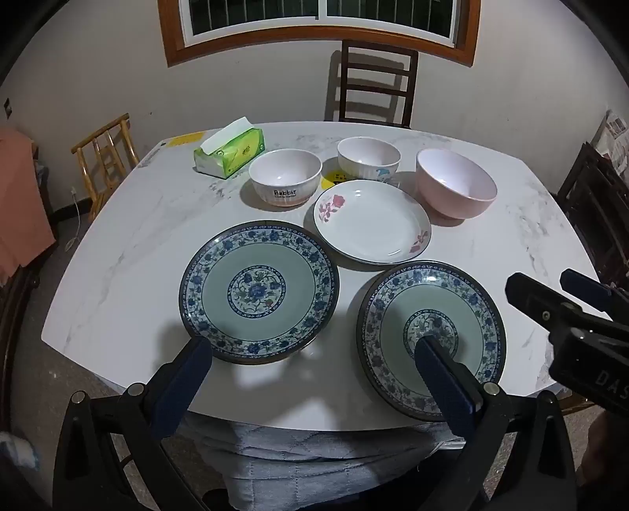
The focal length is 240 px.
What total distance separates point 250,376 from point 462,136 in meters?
1.552

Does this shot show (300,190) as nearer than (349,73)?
Yes

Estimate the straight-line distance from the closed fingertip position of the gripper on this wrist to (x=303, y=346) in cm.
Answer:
11.2

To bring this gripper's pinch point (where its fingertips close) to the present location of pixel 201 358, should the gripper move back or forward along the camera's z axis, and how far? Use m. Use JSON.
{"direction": "back", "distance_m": 0.042}

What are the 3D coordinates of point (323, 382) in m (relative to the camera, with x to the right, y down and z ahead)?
(0.011, 0.119, 0.230)

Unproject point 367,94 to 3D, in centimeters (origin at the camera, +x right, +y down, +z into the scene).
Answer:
(27.2, -86.2, 96.6)

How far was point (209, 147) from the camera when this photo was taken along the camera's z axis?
0.398 meters

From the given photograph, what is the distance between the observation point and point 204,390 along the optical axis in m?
0.222

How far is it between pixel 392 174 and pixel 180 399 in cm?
41.3

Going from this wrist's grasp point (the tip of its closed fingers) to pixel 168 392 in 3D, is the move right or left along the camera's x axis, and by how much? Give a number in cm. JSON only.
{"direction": "left", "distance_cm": 4.8}

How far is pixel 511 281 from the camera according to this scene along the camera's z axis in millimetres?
103

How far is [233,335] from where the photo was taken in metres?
0.254

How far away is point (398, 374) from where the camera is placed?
22.5 cm

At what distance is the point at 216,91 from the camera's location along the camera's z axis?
900 millimetres

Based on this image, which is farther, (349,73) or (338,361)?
(349,73)

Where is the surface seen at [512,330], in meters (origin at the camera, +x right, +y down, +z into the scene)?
(0.281, 0.089, 0.247)

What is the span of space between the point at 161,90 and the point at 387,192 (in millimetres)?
1306

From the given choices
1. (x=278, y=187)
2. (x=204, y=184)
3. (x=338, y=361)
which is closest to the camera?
(x=338, y=361)

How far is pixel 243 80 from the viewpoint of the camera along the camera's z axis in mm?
873

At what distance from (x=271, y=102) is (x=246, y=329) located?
1.157 m

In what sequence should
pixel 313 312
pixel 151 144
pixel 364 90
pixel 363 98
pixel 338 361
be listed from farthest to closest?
pixel 151 144 → pixel 363 98 → pixel 364 90 → pixel 313 312 → pixel 338 361

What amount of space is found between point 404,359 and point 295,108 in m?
1.210

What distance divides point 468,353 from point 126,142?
5.191 feet

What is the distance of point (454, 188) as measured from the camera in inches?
15.45

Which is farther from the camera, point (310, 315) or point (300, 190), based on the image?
point (300, 190)

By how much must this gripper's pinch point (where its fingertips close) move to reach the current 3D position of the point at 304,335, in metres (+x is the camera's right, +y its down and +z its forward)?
(-0.009, 0.036, 0.113)

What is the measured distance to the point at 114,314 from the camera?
0.270 metres
